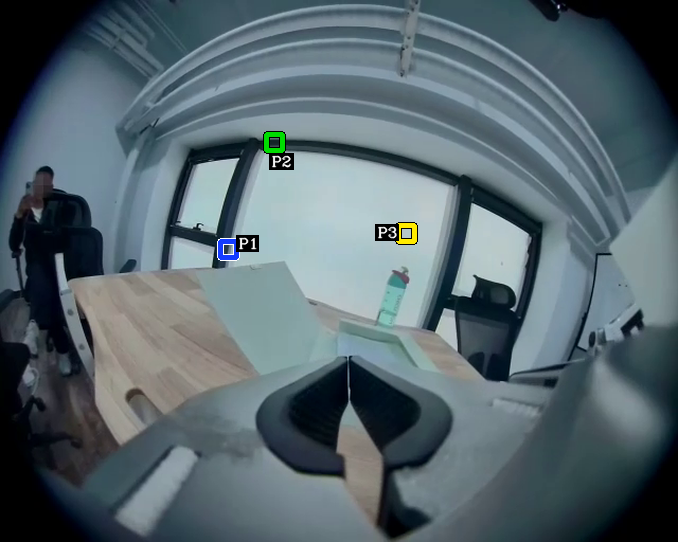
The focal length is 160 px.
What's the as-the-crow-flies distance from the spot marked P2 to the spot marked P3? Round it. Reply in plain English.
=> 49 inches or so.
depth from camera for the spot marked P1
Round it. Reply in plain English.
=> Around 45 inches.
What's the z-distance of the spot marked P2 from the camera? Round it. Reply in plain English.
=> It's about 40 inches away.
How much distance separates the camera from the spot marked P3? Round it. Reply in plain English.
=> 40 inches, roughly.
